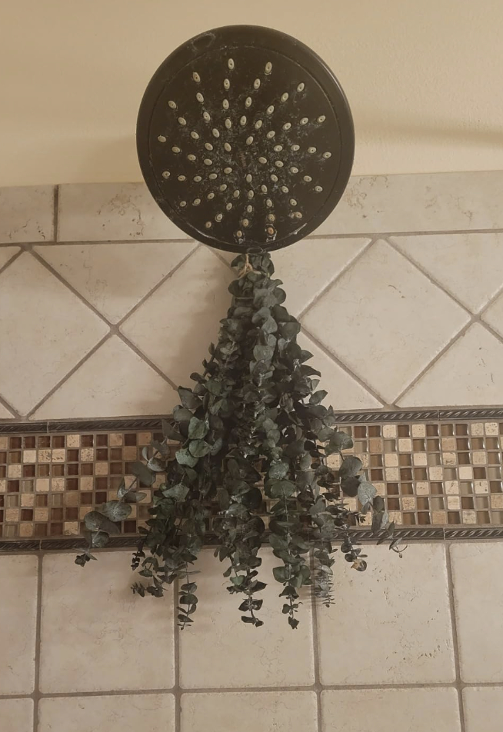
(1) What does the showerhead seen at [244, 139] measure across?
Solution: 16.7 cm
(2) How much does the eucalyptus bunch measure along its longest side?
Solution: 30.4 cm
